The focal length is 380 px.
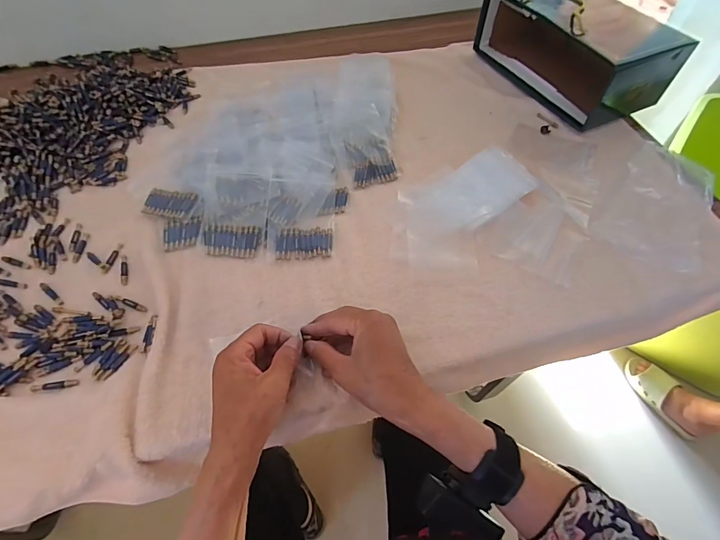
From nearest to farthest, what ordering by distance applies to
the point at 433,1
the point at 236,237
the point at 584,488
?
the point at 584,488
the point at 236,237
the point at 433,1

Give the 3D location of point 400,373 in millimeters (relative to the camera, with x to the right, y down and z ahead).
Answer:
(35, 86, 323)

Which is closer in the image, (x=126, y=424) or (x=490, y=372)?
(x=126, y=424)

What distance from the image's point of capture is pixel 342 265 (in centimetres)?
44.9

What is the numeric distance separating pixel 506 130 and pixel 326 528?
1.00m

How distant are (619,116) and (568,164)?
0.17 meters

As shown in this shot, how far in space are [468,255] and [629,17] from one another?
0.49 m

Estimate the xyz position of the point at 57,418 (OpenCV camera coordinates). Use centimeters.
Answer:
(-27.1, 13.3, 36.4)

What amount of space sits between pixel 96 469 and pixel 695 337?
1.35m

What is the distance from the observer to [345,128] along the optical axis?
0.53 m

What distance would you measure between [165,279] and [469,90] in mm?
534

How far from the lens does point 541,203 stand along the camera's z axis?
1.510ft

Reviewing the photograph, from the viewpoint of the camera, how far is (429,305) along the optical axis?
0.42 m

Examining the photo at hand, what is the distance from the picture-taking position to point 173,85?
0.63 m

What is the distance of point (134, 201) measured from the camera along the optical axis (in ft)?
1.66

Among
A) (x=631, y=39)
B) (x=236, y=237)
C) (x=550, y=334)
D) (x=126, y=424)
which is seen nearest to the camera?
(x=126, y=424)

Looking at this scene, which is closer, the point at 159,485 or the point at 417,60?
the point at 159,485

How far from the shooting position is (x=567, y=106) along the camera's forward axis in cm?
57.4

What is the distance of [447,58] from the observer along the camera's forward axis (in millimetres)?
657

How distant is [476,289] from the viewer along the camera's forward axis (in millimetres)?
426

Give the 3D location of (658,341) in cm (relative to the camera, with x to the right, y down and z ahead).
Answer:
(92.8, 22.1, 115.0)

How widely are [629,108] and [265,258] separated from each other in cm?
62.5

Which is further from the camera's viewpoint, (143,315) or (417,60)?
(417,60)
